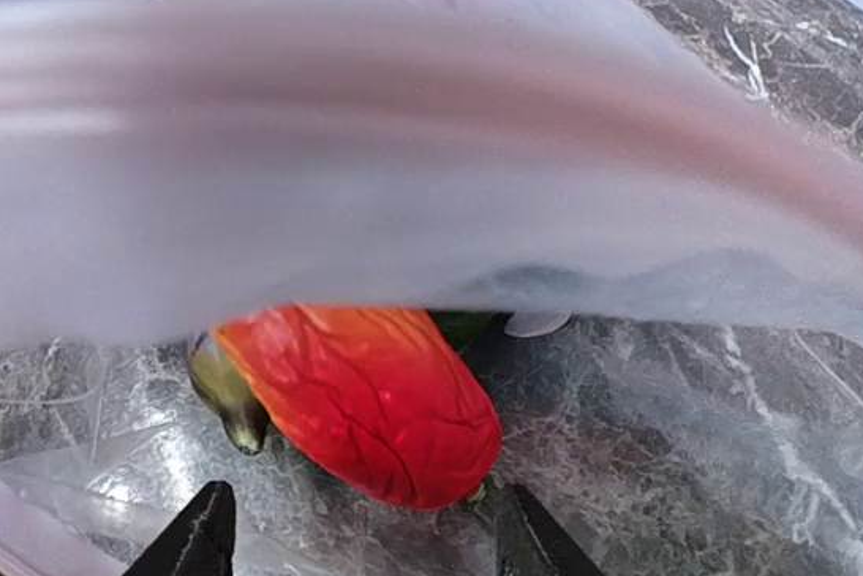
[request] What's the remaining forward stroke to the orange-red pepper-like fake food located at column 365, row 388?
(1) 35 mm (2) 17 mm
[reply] (1) 35 mm
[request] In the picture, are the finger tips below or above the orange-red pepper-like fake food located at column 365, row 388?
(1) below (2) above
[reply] (1) below
